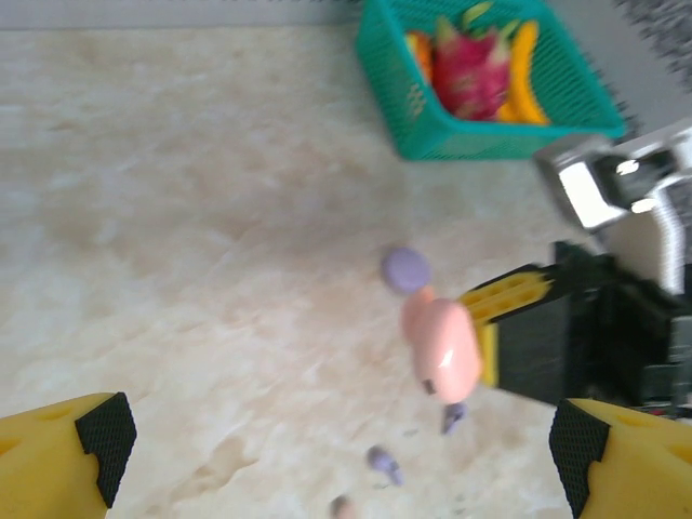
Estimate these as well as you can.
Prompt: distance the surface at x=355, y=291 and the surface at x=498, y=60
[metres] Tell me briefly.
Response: approx 0.336 meters

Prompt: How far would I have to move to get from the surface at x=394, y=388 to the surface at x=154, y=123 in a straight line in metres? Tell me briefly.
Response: It's about 0.337 meters.

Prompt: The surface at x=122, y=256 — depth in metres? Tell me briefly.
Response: Looks like 0.342 meters.

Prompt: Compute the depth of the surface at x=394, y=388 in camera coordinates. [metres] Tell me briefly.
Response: It's about 0.391 meters away.

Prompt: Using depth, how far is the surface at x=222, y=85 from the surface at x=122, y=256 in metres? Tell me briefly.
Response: Somewhere around 0.225 meters.

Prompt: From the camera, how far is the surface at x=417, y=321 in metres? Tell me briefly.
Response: About 0.199 meters.

